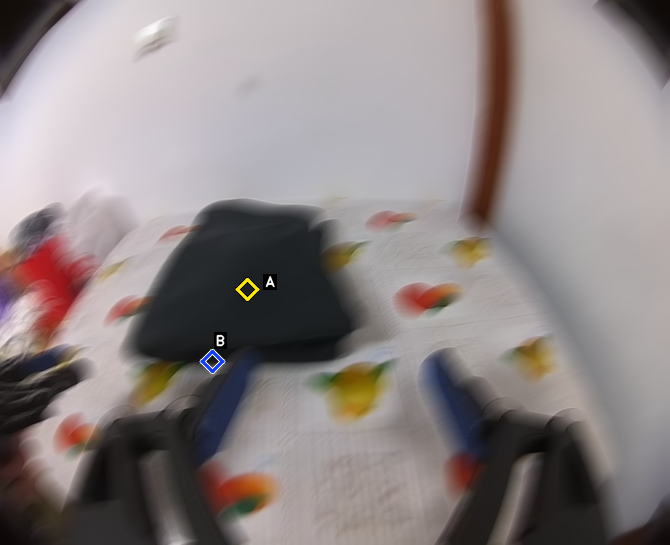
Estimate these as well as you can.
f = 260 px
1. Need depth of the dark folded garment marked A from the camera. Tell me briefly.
Roughly 0.29 m.
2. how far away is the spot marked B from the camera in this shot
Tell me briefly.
Depth: 0.28 m.
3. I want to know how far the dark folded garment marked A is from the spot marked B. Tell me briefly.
Close to 0.10 m.
